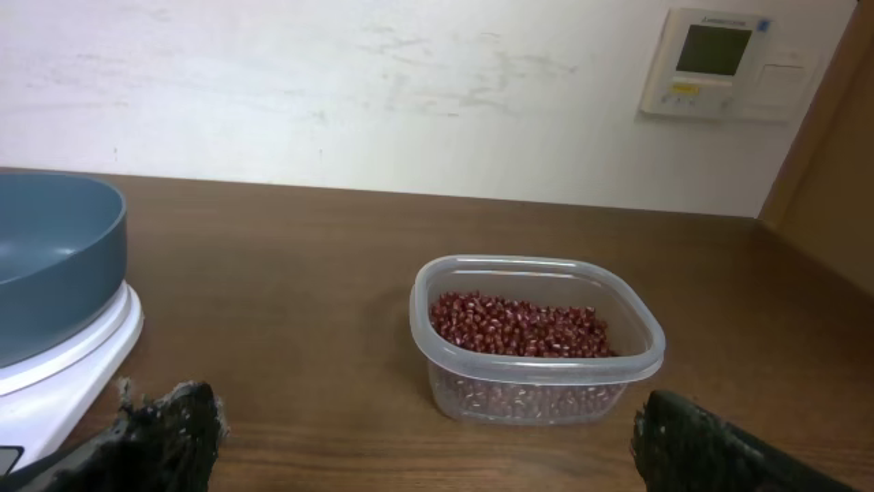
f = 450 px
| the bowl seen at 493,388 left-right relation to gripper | Right |
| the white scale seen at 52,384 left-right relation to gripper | Left |
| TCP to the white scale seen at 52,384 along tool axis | 131 millimeters |
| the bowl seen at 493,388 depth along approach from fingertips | 136 millimeters |
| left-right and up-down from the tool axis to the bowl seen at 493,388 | Right by 36 millimeters, down by 119 millimeters |
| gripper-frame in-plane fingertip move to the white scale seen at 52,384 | Left by 229 millimeters, down by 114 millimeters |
